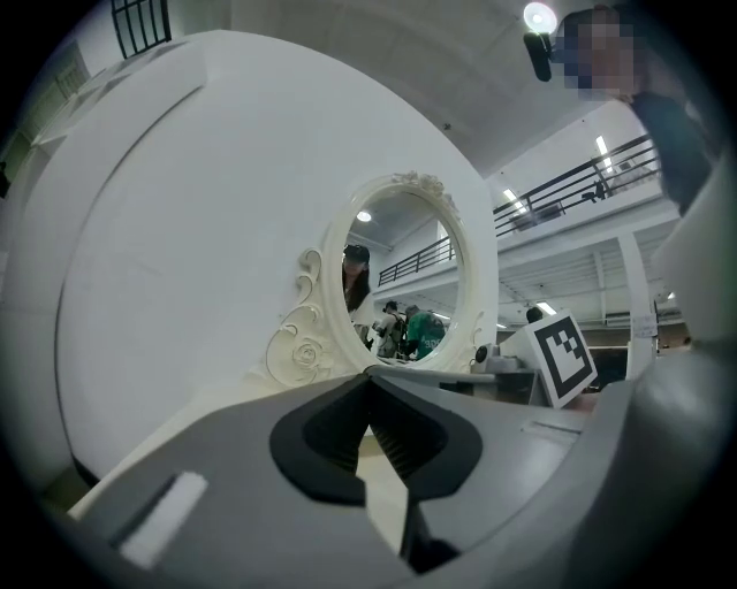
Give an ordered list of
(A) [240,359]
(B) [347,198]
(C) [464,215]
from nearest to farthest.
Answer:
1. (A) [240,359]
2. (B) [347,198]
3. (C) [464,215]

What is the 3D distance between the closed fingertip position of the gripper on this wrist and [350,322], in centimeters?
28.6

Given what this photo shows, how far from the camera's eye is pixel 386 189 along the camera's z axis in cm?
49.8

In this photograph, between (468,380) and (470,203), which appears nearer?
(468,380)

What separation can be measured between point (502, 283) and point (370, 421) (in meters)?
4.577

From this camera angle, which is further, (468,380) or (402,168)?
(402,168)

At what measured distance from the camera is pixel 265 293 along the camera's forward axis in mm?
374

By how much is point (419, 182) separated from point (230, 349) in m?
0.750

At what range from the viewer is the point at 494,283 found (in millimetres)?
738

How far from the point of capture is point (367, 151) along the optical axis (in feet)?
1.810

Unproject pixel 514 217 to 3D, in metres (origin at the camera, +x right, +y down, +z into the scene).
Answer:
(3.070, -1.588, 2.828)

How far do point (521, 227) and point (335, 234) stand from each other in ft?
13.632

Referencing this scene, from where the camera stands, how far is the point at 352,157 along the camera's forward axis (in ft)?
1.712

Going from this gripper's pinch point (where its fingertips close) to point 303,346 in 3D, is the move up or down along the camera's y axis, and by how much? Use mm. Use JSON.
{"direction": "down", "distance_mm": 58}

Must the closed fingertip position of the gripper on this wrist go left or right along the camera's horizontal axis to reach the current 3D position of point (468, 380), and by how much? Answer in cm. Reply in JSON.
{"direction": "right", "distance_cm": 6.2}

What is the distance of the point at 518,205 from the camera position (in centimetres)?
272.9

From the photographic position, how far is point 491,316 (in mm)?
671

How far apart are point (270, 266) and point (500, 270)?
3763 millimetres

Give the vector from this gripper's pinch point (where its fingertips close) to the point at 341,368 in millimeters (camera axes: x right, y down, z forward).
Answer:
(-68, 121, 269)

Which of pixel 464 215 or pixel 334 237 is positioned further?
pixel 464 215

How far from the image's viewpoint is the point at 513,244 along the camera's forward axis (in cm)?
252.3

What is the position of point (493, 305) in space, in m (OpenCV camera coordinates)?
(0.583, 0.056, 0.702)

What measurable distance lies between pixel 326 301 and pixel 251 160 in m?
0.497

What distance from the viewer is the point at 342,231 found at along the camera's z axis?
0.413 meters

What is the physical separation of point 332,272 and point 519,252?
3548 mm

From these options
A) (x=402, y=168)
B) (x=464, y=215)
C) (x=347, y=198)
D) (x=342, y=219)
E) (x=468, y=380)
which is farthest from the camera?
(x=464, y=215)

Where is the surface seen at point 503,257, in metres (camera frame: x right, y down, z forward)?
(2.526, -0.677, 2.704)
